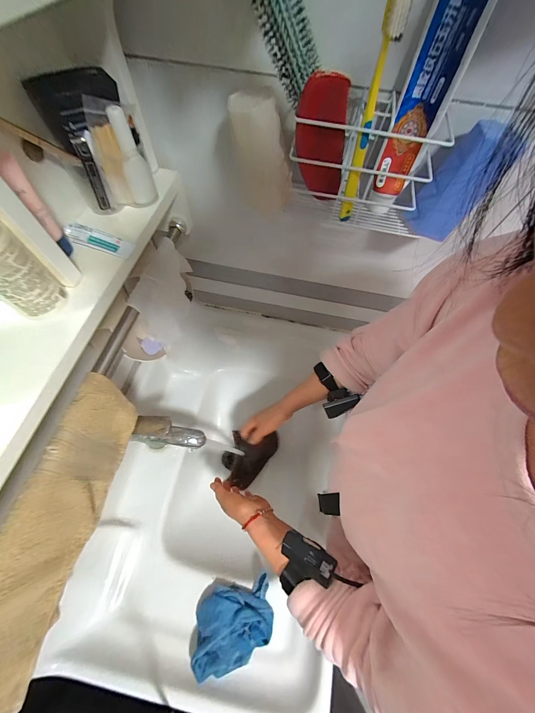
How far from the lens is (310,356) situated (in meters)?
0.691

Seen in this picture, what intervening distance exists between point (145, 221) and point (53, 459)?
1.029ft

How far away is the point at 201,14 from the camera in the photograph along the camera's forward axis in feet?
0.721

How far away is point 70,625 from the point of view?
16.36 inches

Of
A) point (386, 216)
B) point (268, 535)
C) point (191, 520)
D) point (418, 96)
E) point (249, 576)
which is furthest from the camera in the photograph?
point (191, 520)

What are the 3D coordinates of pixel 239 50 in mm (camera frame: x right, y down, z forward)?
(-29, -318, 266)

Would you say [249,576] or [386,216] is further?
[249,576]

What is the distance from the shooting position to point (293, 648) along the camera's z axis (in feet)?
1.450

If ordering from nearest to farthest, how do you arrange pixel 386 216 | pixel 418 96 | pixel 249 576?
pixel 418 96, pixel 386 216, pixel 249 576

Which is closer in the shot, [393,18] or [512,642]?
[512,642]

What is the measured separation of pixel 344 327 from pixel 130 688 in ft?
2.479

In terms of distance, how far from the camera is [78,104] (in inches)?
9.80

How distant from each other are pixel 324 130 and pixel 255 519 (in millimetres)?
520

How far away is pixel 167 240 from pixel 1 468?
355 mm

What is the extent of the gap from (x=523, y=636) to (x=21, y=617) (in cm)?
42.8

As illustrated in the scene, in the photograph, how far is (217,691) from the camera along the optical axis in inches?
15.49

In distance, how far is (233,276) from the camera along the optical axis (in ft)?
1.925

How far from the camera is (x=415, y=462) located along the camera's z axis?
253mm

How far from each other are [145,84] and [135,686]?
33.17 inches

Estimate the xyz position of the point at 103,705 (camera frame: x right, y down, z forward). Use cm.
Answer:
(-25.4, 54.0, 39.6)

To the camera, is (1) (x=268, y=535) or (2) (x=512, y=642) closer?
(2) (x=512, y=642)

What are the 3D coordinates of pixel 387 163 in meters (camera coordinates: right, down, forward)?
(0.148, -0.237, 0.314)

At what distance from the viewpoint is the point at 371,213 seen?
1.096 feet
